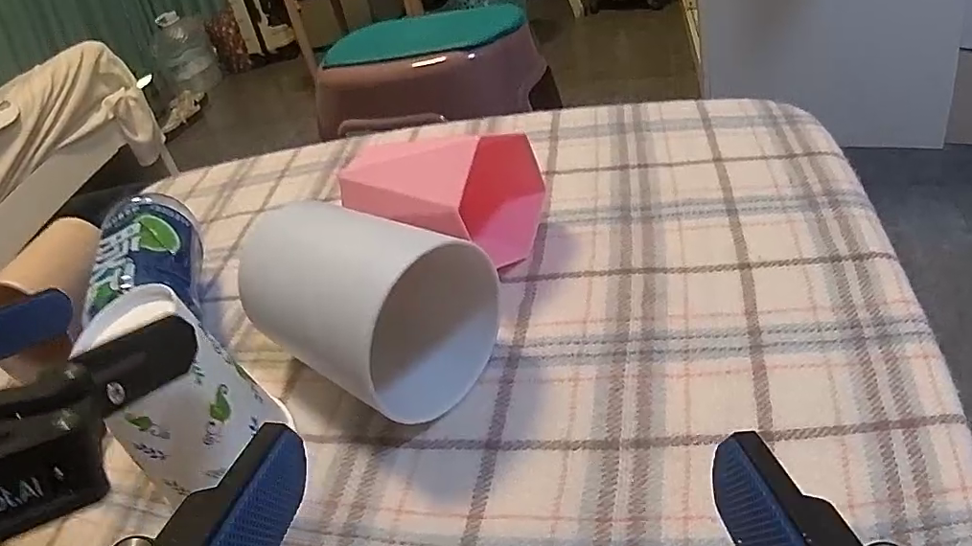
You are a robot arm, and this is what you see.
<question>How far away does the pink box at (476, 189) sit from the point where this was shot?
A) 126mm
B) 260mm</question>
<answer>B</answer>
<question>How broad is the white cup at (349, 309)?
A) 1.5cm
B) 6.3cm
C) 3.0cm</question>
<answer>B</answer>
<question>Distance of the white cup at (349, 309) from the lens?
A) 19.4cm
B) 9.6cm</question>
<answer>A</answer>
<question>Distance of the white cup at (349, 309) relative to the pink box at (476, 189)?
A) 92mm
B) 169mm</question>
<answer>A</answer>
